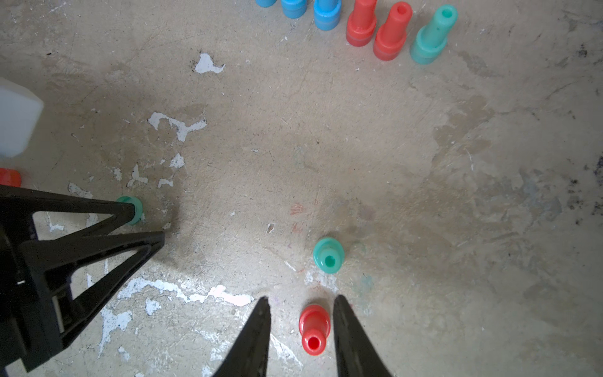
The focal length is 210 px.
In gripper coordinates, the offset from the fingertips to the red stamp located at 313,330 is nine millimetres right, sixty-five millimetres down and thirty-one millimetres forward.
